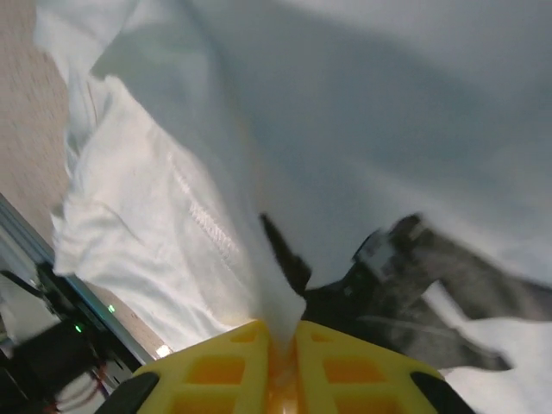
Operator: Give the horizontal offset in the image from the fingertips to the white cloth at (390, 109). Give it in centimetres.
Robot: Lining my fingers up with the white cloth at (390, 109) takes a sideways move of 3.5 cm to the right.
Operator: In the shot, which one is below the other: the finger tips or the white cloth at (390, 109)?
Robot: The finger tips appear below the white cloth at (390, 109) in the shot.
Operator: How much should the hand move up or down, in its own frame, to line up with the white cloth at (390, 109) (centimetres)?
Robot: Looking through the wrist camera, the vertical separation between the gripper's forward line and the white cloth at (390, 109) is 5.3 cm up.
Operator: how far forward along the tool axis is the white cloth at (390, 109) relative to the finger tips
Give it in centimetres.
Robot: Measured along the approach axis, the fingertips are short of the white cloth at (390, 109) by 4.4 cm.
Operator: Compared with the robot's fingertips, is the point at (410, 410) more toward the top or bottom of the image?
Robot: The point at (410, 410) is closer to the bottom edge than the robot's fingertips.
